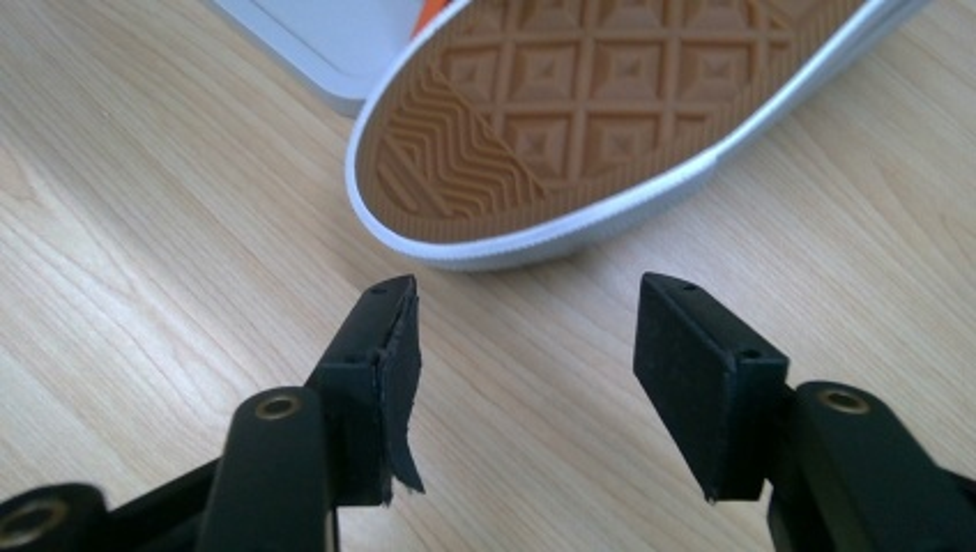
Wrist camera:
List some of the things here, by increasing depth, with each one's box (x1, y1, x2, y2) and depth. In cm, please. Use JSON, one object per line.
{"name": "brown-soled white shoe", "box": [348, 0, 923, 269], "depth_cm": 14.6}
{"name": "white plastic tray", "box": [214, 0, 424, 117], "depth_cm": 18.8}

